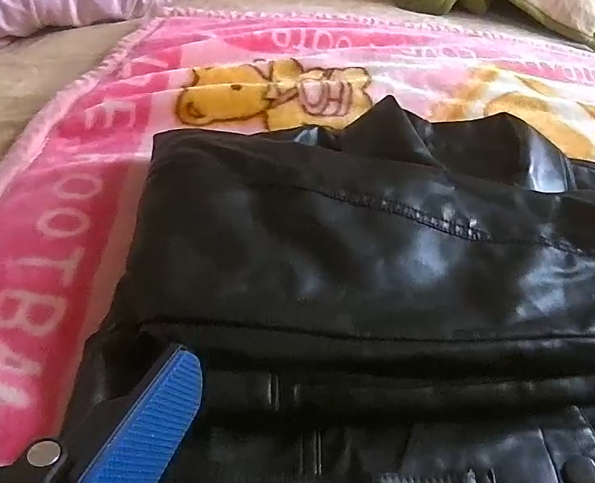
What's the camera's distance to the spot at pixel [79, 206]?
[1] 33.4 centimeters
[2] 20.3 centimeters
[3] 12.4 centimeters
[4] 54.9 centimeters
1

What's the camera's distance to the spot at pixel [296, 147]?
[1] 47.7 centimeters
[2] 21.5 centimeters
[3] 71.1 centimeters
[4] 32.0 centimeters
4

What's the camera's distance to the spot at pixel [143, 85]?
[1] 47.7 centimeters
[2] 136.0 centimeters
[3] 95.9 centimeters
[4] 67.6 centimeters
1

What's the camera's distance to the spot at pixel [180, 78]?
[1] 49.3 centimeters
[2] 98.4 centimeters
1

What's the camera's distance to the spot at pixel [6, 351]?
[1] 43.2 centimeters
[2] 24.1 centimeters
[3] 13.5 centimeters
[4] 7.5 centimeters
2

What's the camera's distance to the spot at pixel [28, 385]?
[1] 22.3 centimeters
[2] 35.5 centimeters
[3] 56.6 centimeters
1

